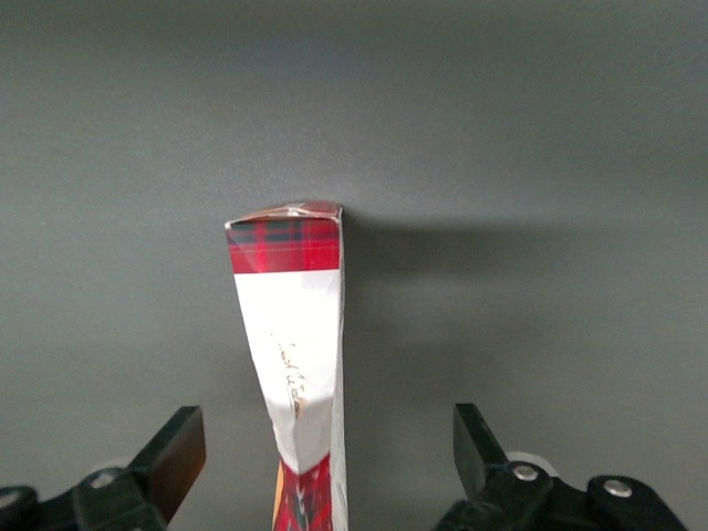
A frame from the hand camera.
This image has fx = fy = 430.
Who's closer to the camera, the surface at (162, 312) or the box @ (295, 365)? the box @ (295, 365)
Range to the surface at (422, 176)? 24.3 cm
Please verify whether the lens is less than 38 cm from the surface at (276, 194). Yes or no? yes
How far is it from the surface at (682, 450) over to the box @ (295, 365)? 27.0 cm
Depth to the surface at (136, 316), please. 25.9 cm
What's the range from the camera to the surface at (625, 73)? 23.2 cm
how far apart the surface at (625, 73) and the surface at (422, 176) 12.2 cm
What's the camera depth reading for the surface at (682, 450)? 27.3 cm
